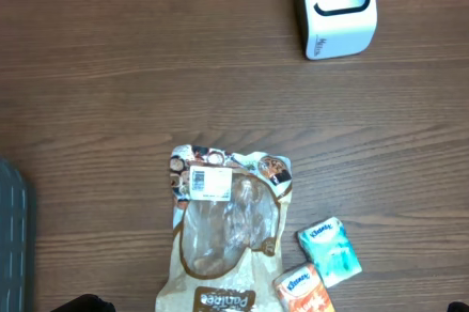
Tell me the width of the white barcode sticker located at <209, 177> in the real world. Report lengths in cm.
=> about 4.7 cm
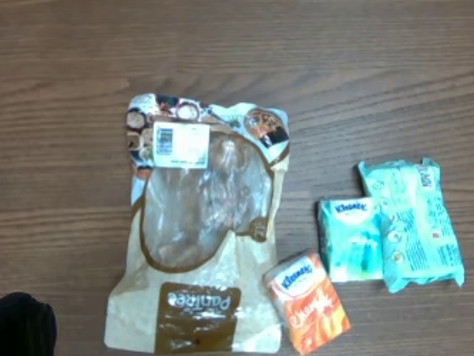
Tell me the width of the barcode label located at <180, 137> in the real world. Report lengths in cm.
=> about 4.7 cm
